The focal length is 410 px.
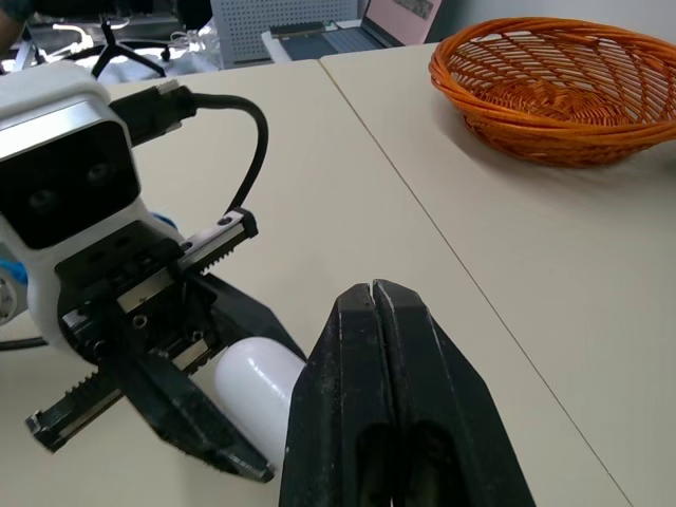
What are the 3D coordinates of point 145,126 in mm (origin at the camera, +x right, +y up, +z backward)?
(-68, 45, -140)

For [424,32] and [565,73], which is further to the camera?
[424,32]

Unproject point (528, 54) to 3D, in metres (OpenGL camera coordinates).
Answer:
(0.258, 0.279, -0.562)

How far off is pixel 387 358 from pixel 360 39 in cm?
113.5

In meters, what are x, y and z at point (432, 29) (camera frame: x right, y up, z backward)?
(0.203, 0.510, -0.913)

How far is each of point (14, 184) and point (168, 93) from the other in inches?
2.27

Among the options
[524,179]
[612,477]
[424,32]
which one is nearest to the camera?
[612,477]

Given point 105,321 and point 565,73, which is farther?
point 565,73

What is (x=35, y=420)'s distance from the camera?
141 millimetres

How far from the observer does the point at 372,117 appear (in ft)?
1.723

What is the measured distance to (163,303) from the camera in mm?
162

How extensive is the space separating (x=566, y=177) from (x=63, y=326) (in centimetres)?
47.1

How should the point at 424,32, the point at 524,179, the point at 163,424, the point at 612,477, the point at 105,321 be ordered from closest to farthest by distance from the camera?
the point at 163,424, the point at 105,321, the point at 612,477, the point at 524,179, the point at 424,32

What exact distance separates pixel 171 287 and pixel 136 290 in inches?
0.58

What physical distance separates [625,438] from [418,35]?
2.953 ft

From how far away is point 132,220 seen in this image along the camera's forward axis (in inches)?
5.89

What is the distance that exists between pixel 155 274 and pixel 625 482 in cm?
28.7

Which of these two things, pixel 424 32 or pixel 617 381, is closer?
pixel 617 381

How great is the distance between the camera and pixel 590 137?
0.379 metres

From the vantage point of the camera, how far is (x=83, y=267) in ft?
0.465

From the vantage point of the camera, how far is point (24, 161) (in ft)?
0.359

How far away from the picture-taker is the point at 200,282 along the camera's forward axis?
0.161m

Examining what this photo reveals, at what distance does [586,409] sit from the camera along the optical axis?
274mm
